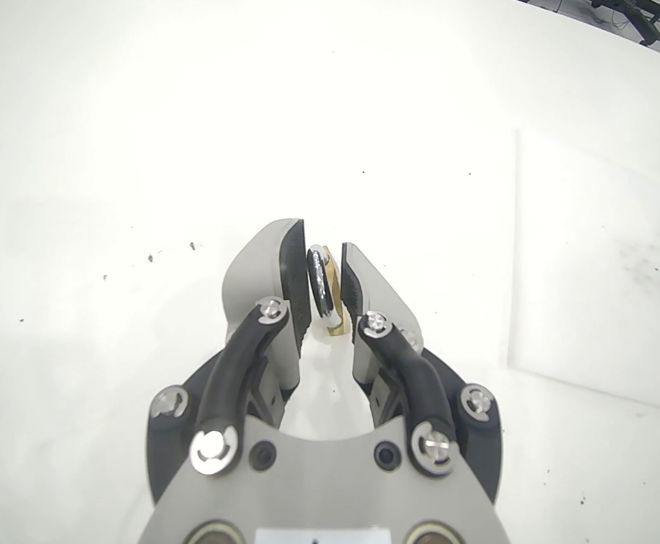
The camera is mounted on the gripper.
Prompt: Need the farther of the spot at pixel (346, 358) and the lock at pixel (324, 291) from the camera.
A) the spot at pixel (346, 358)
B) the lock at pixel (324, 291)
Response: A)

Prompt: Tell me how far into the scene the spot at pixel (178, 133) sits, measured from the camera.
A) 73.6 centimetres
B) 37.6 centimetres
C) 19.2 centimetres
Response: C)

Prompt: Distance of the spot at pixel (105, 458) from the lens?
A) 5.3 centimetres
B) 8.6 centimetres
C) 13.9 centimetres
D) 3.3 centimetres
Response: C)

